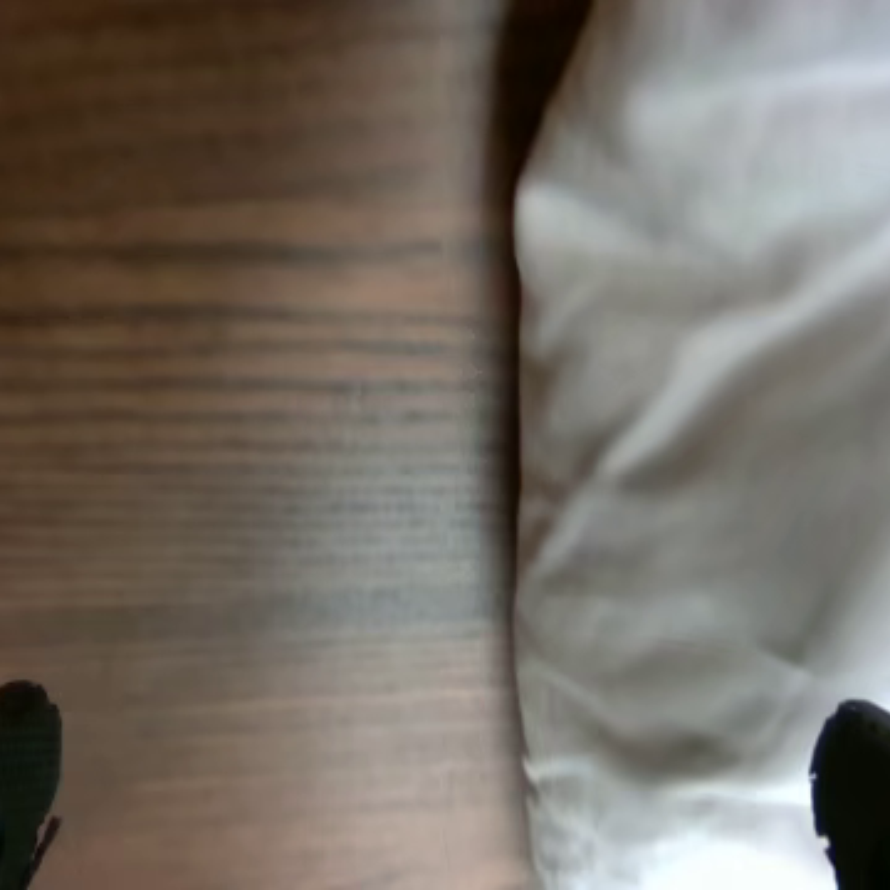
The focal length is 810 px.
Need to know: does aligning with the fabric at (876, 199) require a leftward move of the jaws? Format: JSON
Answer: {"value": false}
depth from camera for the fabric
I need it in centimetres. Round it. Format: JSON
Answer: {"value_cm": 13}
